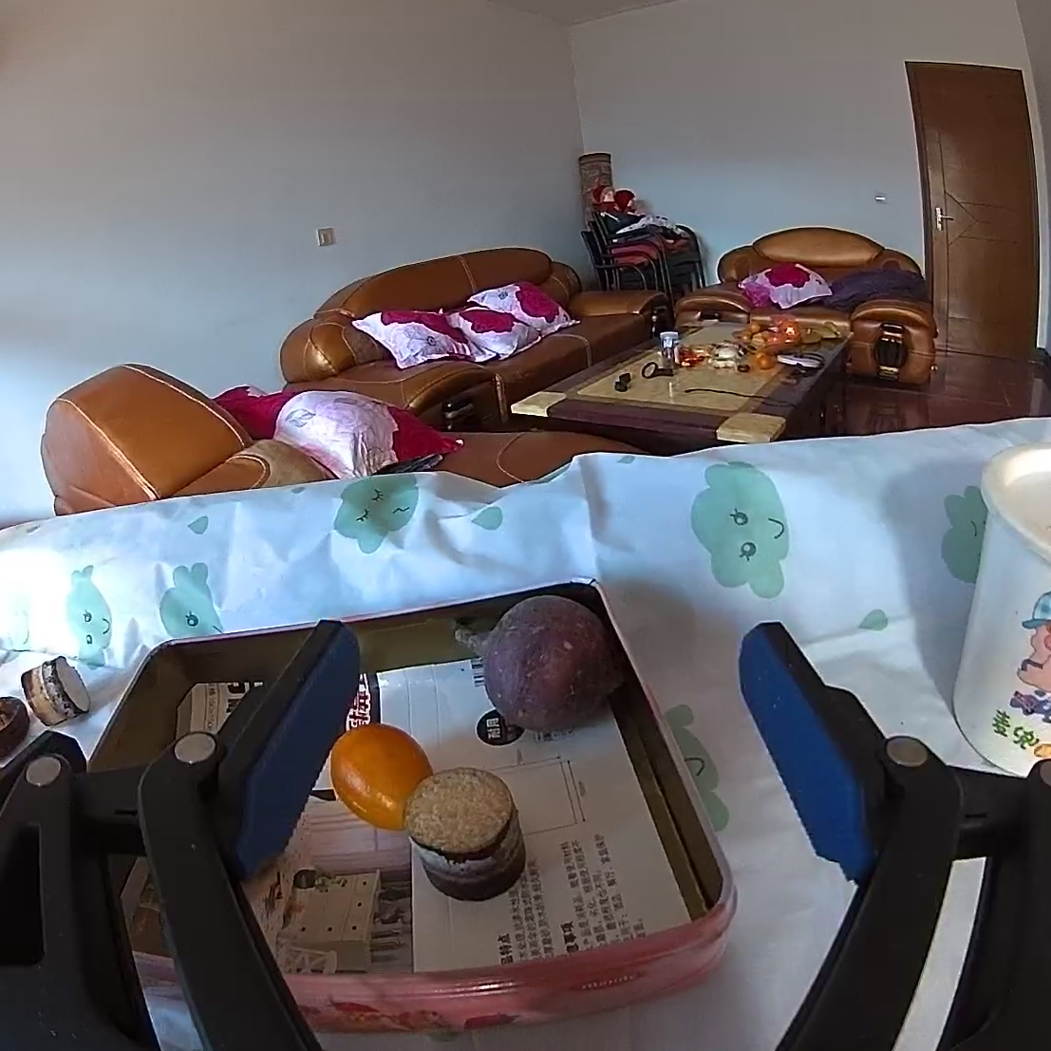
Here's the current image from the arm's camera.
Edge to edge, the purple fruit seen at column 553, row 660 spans 4.8 cm.
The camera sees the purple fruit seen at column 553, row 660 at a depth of 19.0 cm.
